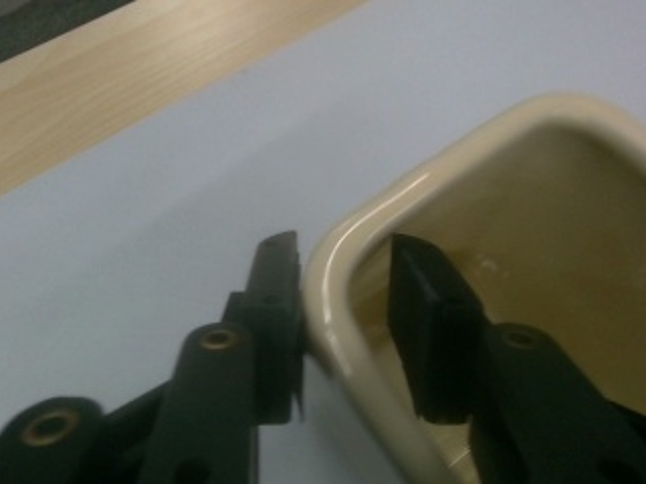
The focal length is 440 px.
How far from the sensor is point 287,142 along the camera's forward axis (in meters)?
0.211

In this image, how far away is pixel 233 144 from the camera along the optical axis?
0.208 m

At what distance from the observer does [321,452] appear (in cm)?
16.3

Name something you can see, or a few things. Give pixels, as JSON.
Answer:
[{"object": "cup", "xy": [519, 263]}]

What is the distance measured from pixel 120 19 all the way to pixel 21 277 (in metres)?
0.172

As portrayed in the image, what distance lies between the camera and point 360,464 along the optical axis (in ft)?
0.531

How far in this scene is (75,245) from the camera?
185 mm

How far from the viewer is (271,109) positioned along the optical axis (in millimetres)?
217

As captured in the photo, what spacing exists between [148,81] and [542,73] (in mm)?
215

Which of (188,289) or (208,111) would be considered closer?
(188,289)

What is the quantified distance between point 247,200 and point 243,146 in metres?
0.029

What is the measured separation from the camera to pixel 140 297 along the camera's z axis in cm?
17.9

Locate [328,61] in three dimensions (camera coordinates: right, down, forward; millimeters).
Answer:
(2, -95, 230)

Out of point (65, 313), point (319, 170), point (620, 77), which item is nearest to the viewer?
point (65, 313)

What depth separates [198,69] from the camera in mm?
250

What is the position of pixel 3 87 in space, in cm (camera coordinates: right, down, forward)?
(-18.0, -8.7, 23.7)

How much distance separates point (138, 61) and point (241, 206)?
0.125 metres

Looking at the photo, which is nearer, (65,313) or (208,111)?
(65,313)
